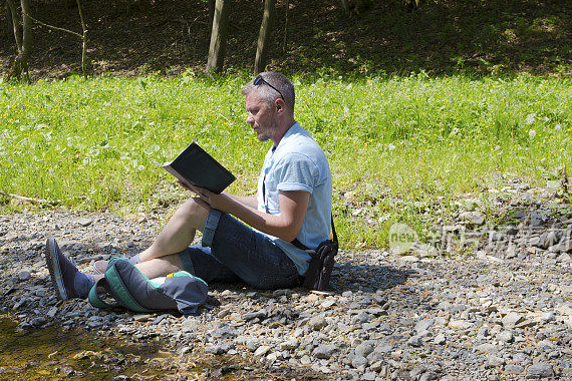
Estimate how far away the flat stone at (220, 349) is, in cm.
393.2
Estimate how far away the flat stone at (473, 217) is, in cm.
608.2
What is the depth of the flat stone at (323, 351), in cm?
379.7
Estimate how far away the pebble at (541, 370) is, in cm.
340.4
